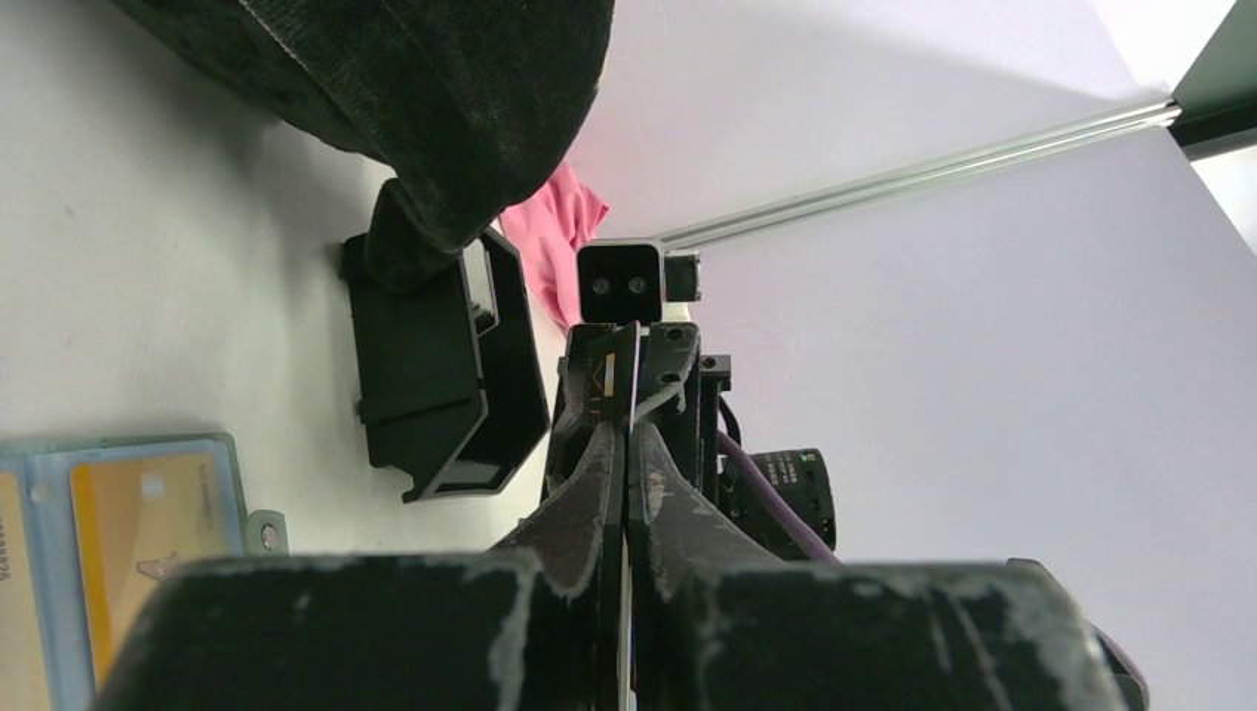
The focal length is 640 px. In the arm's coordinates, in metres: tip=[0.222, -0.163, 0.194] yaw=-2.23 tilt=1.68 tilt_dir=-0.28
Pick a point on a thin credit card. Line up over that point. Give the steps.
Thin credit card: pixel (150, 517)
Spot straight below the gripper: left of the picture
Gap right in the picture ≈ 0.017 m
Gap up in the picture ≈ 0.047 m
Picture right, in the arm's axes = (cos(yaw), sin(yaw)) = (cos(-2.23), sin(-2.23)) = (-0.612, -0.790)
Picture up, in the arm's axes = (-sin(yaw), cos(yaw)) = (0.790, -0.612)
Move = gap right × picture right + gap up × picture up = 0.017 × (-0.612, -0.790) + 0.047 × (0.790, -0.612) = (0.027, -0.042) m
Target = tip + move = (0.222, -0.163) + (0.027, -0.042) = (0.249, -0.205) m
Distance to move = √(0.027² + (-0.042)²) = 0.050 m
Lined up to begin with (within 0.02 m)? 0.050 ≥ 0.02, so no
